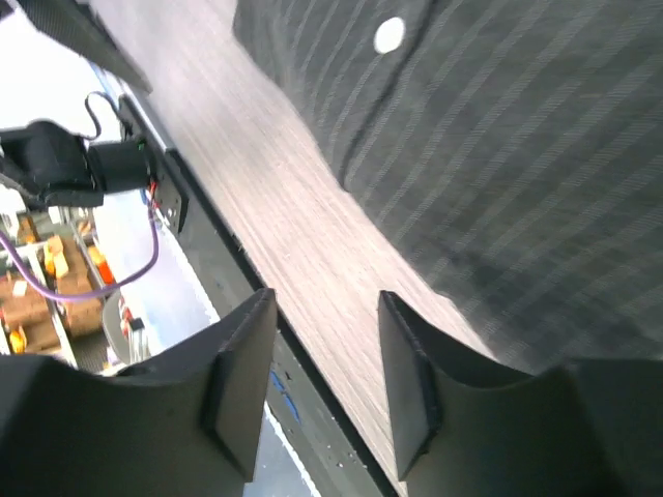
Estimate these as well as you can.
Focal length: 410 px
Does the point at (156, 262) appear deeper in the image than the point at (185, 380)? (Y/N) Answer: Y
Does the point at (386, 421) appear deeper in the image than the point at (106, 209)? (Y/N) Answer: N
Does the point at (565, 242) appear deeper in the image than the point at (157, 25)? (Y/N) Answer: N
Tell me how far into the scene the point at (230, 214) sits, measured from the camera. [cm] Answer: around 39.2 centimetres
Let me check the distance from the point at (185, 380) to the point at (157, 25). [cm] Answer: around 44.3 centimetres
